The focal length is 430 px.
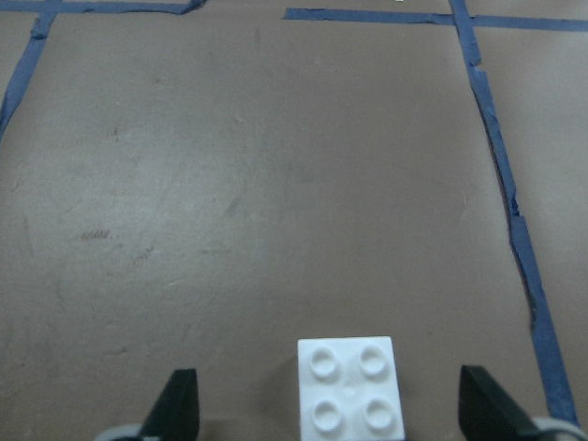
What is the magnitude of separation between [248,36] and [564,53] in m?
0.180

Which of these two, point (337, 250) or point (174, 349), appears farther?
point (337, 250)

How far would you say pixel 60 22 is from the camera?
9.64 inches

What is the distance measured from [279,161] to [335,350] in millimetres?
95

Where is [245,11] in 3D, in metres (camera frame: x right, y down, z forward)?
(-0.028, -0.122, 0.253)

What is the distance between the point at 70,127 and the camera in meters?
0.208

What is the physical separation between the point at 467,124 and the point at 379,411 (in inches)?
5.86

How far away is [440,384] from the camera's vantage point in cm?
15.7

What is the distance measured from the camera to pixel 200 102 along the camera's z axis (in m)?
0.218

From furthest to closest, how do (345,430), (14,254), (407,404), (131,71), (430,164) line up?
(131,71) > (430,164) > (14,254) > (407,404) > (345,430)

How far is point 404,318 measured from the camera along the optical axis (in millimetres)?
168

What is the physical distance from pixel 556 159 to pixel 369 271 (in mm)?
113

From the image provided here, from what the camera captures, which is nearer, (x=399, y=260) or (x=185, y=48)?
(x=399, y=260)

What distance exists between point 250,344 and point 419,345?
64 mm

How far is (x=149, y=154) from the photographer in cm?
20.2

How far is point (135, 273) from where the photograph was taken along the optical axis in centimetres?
17.4

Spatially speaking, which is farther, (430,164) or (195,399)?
(430,164)

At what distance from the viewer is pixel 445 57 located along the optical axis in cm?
23.9

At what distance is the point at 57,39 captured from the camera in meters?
0.237

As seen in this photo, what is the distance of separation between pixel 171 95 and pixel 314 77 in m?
0.074

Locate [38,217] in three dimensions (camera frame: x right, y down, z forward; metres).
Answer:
(-0.109, -0.001, 0.185)

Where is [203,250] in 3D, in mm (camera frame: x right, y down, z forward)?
(-37, 12, 180)

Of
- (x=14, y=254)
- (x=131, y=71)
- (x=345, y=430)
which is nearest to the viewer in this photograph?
(x=345, y=430)
